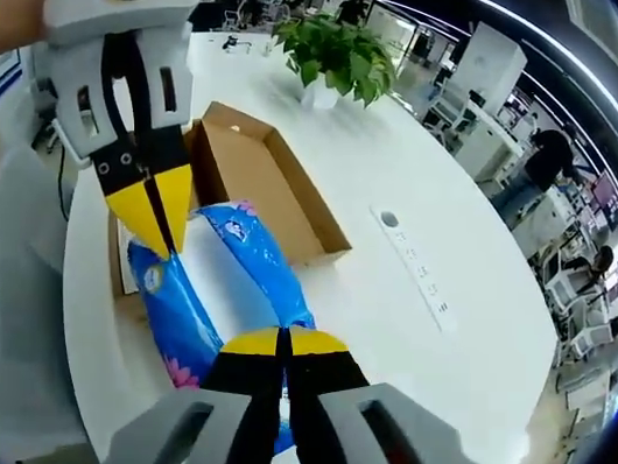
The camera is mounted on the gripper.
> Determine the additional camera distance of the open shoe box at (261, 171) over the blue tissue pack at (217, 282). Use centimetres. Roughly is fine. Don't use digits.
Twenty-seven centimetres
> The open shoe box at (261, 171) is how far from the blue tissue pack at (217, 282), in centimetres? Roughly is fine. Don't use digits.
Thirty-one centimetres
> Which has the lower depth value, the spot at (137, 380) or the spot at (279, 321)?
The spot at (279, 321)
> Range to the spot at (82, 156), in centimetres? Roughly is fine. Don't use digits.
Seven centimetres
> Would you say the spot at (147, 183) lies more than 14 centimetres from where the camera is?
No
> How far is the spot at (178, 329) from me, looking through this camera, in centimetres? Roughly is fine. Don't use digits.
Eleven centimetres
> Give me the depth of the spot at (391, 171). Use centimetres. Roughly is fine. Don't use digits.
Sixty centimetres
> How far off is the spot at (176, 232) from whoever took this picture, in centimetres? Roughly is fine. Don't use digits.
Twelve centimetres
